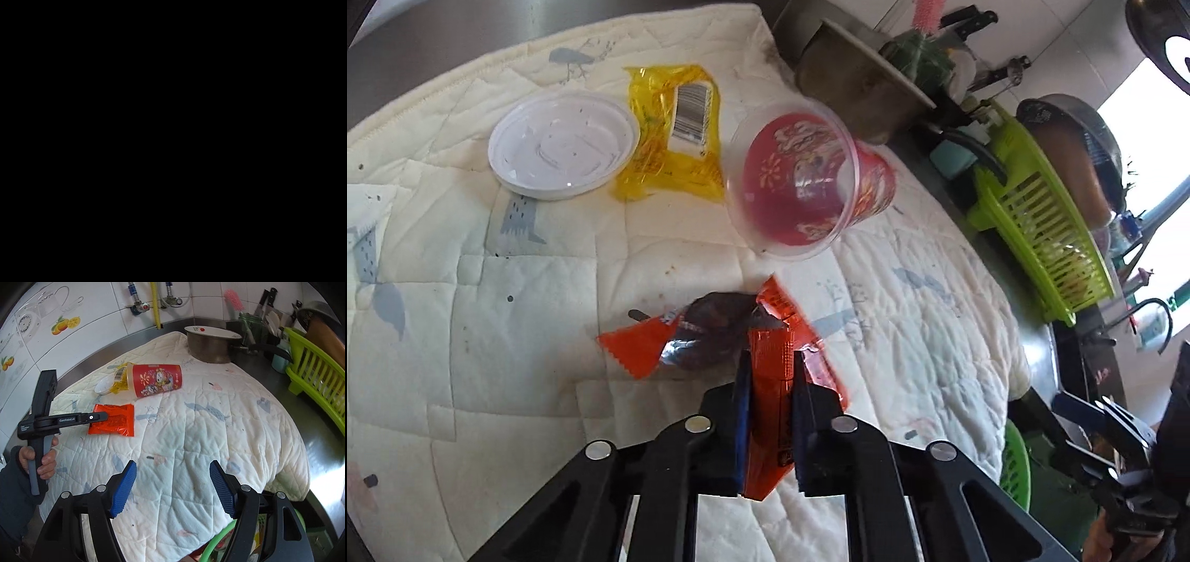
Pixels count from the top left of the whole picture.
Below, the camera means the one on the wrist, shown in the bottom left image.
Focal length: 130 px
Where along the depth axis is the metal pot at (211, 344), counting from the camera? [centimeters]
Estimated at 30.3 cm.
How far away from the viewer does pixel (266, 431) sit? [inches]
Roughly 7.7 in.
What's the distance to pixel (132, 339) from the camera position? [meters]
0.366 m from the camera.
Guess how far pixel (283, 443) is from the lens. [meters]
I'd estimate 0.180 m.
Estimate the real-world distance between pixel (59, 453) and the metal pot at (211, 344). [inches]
I get 20.2 in.
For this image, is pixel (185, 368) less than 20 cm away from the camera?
Nope
